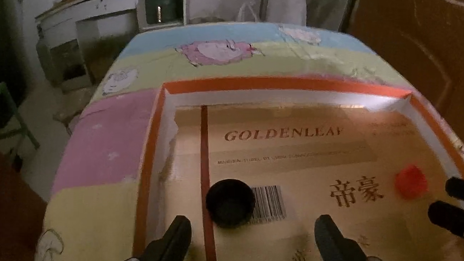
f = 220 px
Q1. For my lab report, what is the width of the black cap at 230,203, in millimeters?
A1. 29 mm

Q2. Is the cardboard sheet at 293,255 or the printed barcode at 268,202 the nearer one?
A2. the cardboard sheet

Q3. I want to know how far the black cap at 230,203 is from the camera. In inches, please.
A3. 5.3 in

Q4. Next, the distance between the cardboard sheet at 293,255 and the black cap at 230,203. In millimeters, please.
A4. 51 mm

